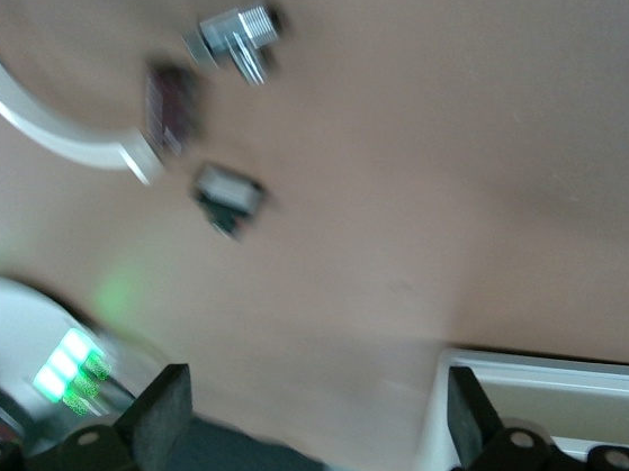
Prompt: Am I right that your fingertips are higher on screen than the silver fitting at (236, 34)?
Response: No.

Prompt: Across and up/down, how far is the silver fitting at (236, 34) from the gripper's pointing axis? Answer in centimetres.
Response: 5.5 centimetres to the left, 16.7 centimetres up.

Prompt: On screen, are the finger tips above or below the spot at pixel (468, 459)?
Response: Above.

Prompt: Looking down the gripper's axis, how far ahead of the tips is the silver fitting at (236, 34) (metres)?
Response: 0.109 metres.

